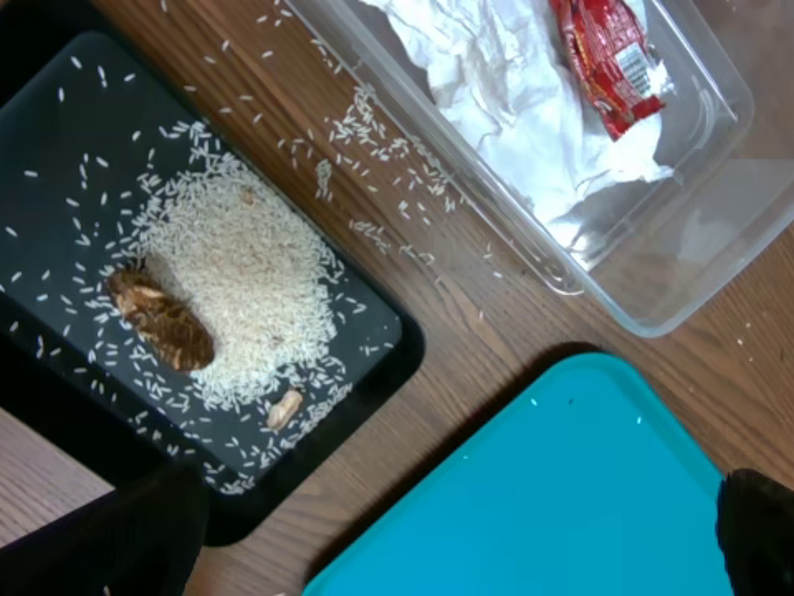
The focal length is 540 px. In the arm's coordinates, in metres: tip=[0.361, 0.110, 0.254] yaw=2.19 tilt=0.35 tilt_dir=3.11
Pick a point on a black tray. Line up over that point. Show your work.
Black tray: pixel (12, 133)
Where the gripper would land: (379, 284)
Offset right in the image ≈ -0.191 m
Offset up in the image ≈ 0.086 m
Image right, in the arm's axes = (cos(yaw), sin(yaw)) = (cos(2.19), sin(2.19)) = (-0.580, 0.814)
Image up, in the arm's axes = (-sin(yaw), cos(yaw)) = (-0.814, -0.580)
Move = offset right × image right + offset up × image up = -0.191 × (-0.580, 0.814) + 0.086 × (-0.814, -0.580) = (0.041, -0.205) m
Target = tip + move = (0.361, 0.110) + (0.041, -0.205) = (0.402, -0.095) m
Length of the move = √(0.041² + (-0.205)²) = 0.209 m
Lined up already (within 0.02 m)? 0.209 ≥ 0.02, so no
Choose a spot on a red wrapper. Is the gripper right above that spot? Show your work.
Red wrapper: pixel (601, 27)
Where the gripper would land: (379, 284)
Offset right in the image ≈ 0.129 m
Offset up in the image ≈ 0.151 m
Image right, in the arm's axes = (cos(yaw), sin(yaw)) = (cos(2.19), sin(2.19)) = (-0.580, 0.814)
Image up, in the arm's axes = (-sin(yaw), cos(yaw)) = (-0.814, -0.580)
Move = offset right × image right + offset up × image up = 0.129 × (-0.580, 0.814) + 0.151 × (-0.814, -0.580) = (-0.198, 0.017) m
Target = tip + move = (0.361, 0.110) + (-0.198, 0.017) = (0.163, 0.127) m
Length of the move = √((-0.198)² + 0.017²) = 0.199 m
Lined up (within 0.02 m)? 0.199 ≥ 0.02, so no
